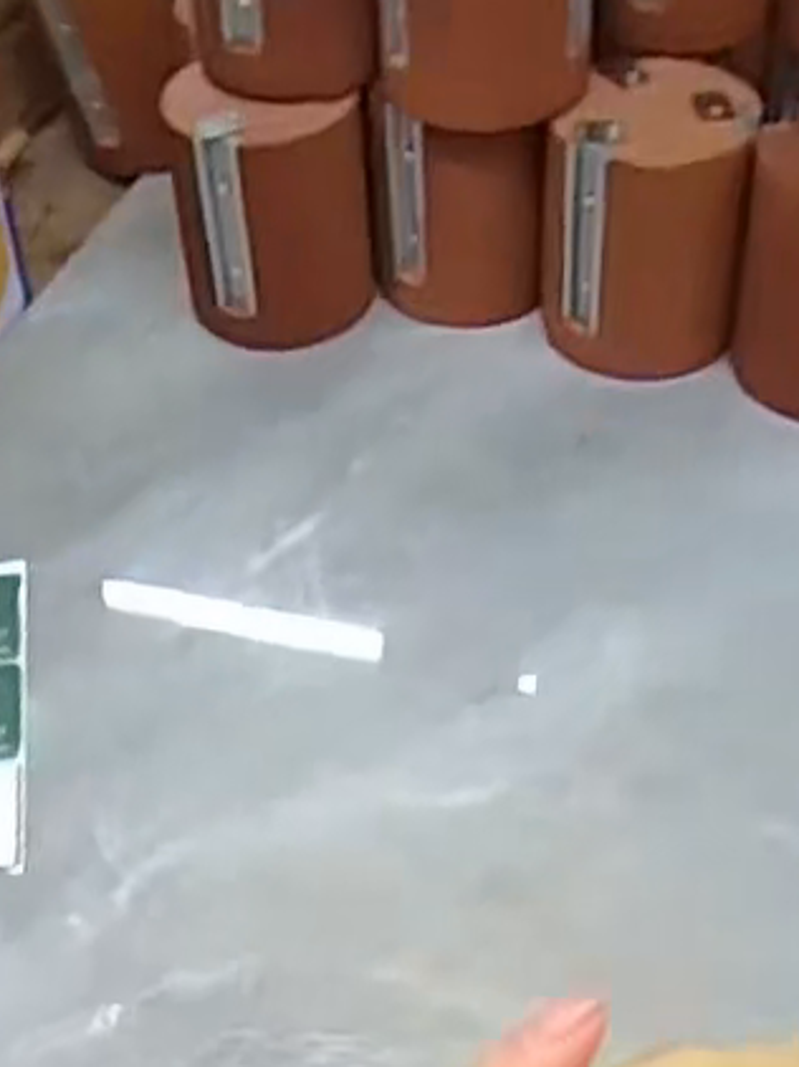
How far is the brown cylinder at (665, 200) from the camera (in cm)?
63.5
